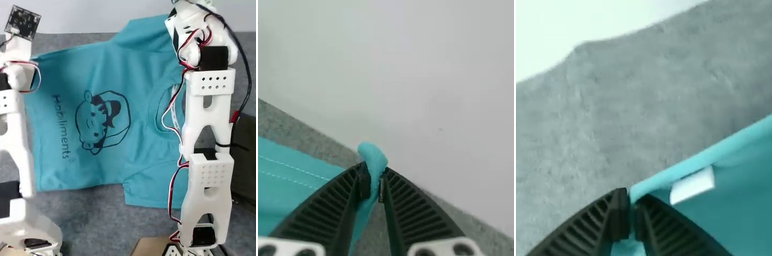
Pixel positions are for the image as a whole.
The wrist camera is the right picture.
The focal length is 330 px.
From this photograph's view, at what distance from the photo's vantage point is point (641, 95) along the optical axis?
0.297 meters

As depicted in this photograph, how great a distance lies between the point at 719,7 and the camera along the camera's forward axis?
309 mm

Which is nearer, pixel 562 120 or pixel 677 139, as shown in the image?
pixel 677 139

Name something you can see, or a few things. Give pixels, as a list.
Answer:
- white tag (693,185)

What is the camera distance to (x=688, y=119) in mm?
272

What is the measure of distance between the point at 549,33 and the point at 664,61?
0.470ft

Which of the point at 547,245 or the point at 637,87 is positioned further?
the point at 637,87

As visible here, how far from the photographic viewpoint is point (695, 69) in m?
0.290

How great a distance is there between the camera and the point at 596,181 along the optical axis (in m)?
0.275

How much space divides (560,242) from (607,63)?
9.75 inches

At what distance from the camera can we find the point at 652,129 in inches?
10.98

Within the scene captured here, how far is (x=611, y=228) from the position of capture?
11.7cm

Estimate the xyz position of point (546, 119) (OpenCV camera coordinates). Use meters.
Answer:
(-0.095, -0.008, 0.322)

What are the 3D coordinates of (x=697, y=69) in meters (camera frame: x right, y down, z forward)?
(0.046, -0.051, 0.289)

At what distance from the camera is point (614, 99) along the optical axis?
0.998 feet

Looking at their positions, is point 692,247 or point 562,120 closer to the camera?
point 692,247

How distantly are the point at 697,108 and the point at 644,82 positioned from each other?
0.058m

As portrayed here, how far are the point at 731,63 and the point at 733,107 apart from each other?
42 millimetres
